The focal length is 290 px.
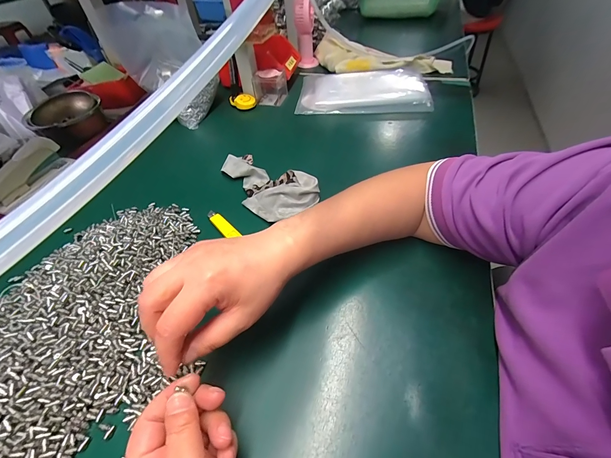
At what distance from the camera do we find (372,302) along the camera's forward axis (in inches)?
12.00

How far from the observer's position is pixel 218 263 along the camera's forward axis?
210 mm

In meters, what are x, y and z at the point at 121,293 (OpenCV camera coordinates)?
(-0.202, 0.071, 0.320)

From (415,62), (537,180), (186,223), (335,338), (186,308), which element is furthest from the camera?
(415,62)

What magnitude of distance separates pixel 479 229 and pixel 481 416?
154mm

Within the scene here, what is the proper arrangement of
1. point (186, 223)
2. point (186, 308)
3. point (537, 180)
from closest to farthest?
point (186, 308), point (537, 180), point (186, 223)

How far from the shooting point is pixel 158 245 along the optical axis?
0.365 metres

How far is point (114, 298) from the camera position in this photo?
0.315 metres

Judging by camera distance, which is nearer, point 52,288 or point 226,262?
point 226,262

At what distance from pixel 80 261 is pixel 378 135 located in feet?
1.583

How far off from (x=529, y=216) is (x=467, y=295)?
103 mm

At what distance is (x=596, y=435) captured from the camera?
0.166 meters

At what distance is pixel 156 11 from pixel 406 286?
0.580m

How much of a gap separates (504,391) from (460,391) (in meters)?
0.033

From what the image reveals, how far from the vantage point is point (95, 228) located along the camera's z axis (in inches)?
15.87

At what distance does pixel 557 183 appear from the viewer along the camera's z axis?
0.217 meters

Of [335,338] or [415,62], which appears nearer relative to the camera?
[335,338]

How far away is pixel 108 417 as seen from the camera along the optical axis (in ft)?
0.825

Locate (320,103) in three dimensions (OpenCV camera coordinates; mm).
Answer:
(30, -250, 580)

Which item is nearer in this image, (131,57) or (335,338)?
(335,338)

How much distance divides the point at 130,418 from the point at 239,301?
149mm

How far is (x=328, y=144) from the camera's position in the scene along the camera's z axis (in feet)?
1.749

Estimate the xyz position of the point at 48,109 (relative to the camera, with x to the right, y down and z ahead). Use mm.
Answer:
(-482, -225, 549)
